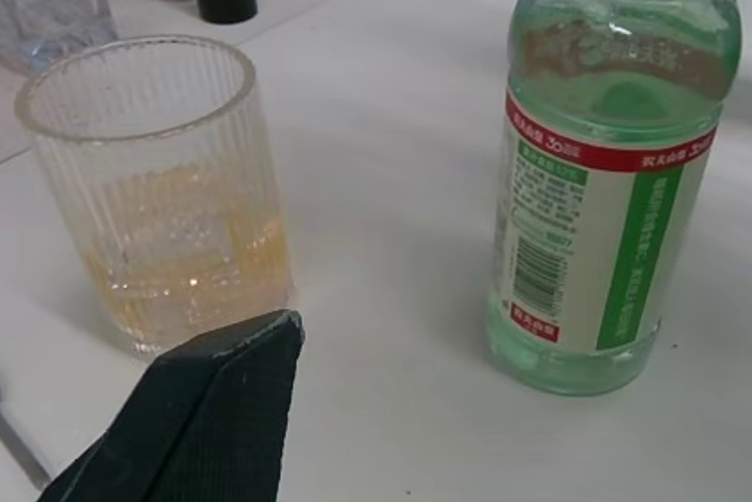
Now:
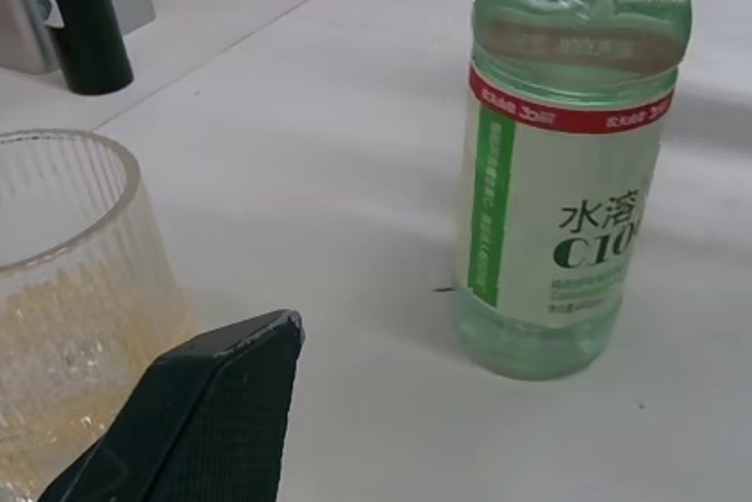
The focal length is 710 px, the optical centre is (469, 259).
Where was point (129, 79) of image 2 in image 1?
[253, 13]
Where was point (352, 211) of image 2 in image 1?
[438, 146]
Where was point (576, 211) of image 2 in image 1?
moved
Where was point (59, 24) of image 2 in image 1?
out of view
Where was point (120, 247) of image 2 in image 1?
[234, 136]
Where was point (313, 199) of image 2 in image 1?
[404, 132]
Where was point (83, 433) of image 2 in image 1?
[189, 291]
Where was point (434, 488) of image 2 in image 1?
[477, 386]
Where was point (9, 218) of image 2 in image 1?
[148, 109]
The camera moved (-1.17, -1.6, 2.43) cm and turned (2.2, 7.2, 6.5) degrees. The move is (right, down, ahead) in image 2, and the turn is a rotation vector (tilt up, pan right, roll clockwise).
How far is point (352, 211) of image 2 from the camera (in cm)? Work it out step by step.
Same point in image 1: (438, 146)
Lens distortion: small
With the camera's turn undone = (438, 146) rotated by (-2.2, -7.2, -6.5) degrees = (337, 182)
Disparity in y = 182 - 211 = -29 px
Pixels from centre = 182 - 259 = -77 px
Depth = (focal length · move down - pixels from centre · move ahead) / disparity = (710 · (-1.6) - (-77) · 2.43) / (-29) = (-1136 - (-187.11)) / (-29) = -948.89 / (-29) = 32.7 cm
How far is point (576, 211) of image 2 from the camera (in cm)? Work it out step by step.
Same point in image 1: it moved, so can't triangulate
Depth by eye ≈ 20.5 cm
